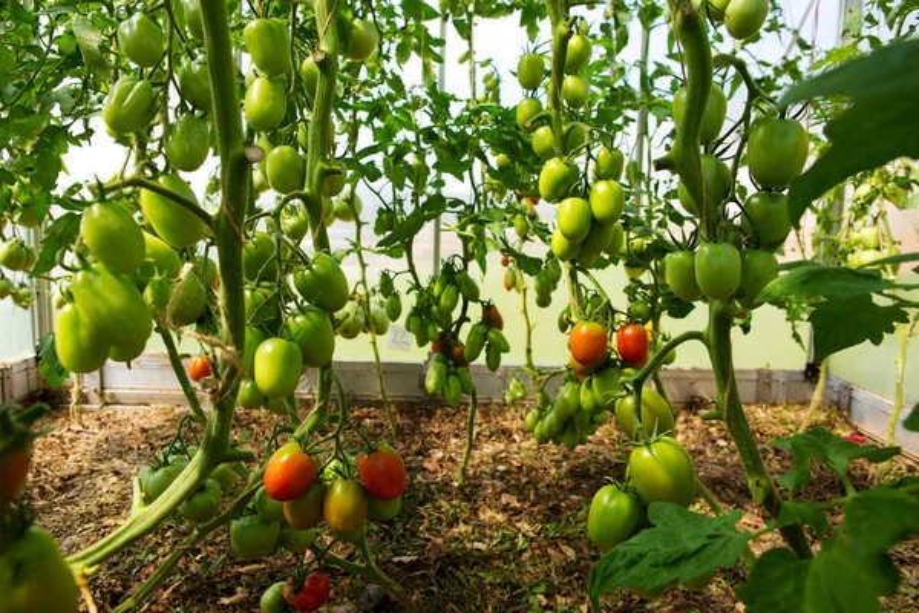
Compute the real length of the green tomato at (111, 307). approximately 6.8 cm
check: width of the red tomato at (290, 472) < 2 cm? nope
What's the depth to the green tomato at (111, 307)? approximately 62.9 cm
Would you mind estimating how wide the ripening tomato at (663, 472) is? approximately 6.5 cm
